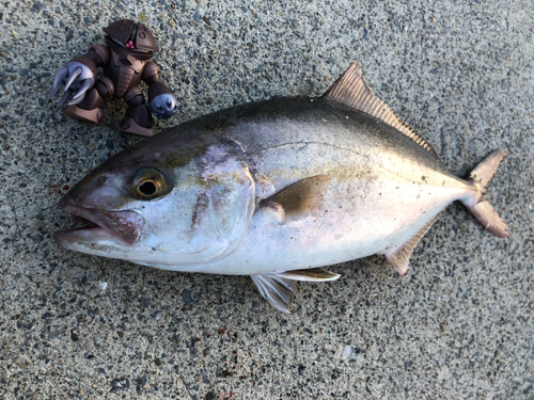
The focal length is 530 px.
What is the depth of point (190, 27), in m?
0.627
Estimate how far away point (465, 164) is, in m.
0.777
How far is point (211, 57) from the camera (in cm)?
63.5
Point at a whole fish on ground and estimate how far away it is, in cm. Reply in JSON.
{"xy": [276, 192], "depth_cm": 51.5}
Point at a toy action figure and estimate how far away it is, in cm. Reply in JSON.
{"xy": [116, 79], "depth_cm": 53.4}
